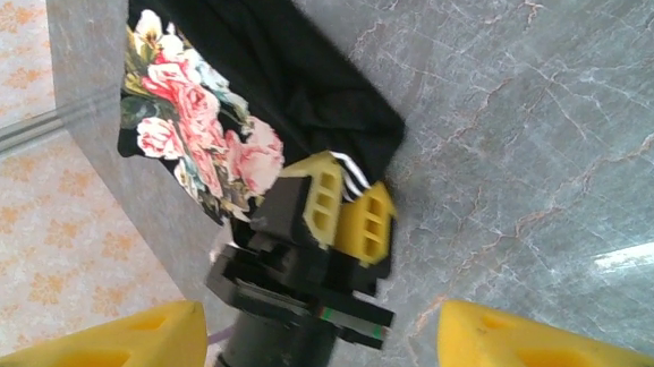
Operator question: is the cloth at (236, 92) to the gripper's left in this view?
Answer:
yes
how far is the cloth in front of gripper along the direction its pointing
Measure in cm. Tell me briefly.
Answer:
Roughly 19.2 centimeters.
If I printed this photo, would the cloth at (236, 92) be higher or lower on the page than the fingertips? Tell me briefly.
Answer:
The cloth at (236, 92) is higher in the photo.
